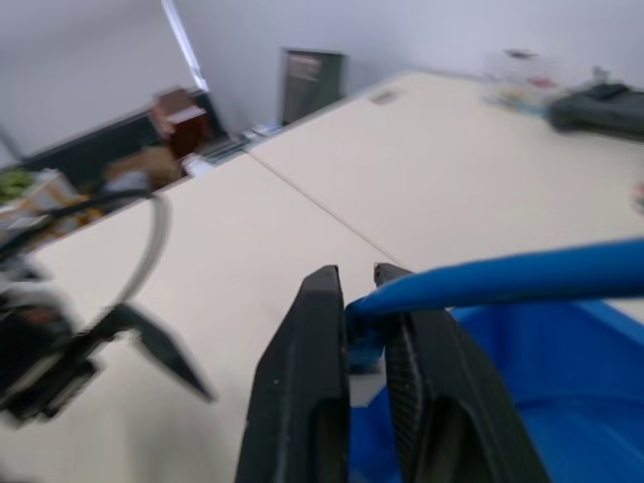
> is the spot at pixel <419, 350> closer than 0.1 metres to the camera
yes
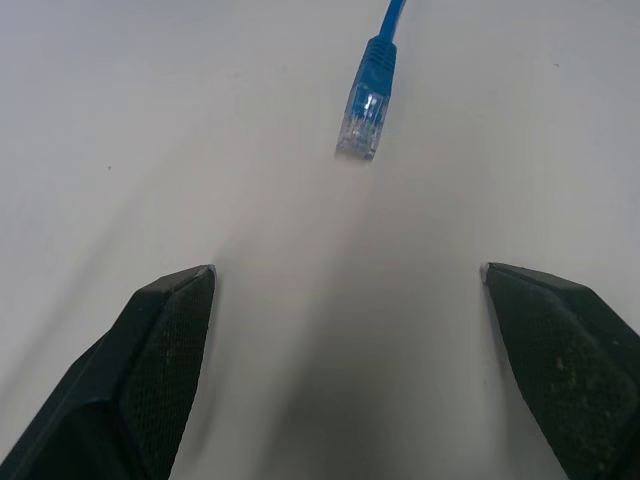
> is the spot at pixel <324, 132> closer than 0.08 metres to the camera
no
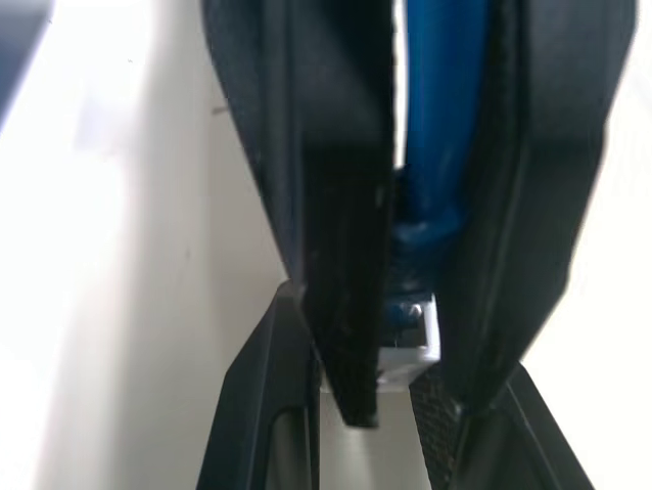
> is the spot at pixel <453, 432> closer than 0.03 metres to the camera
no
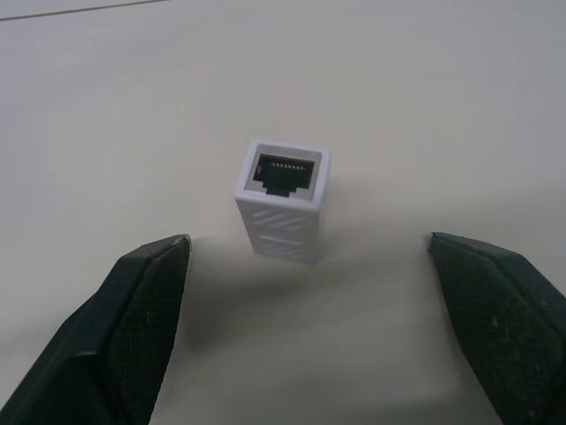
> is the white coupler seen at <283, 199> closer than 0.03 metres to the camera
no
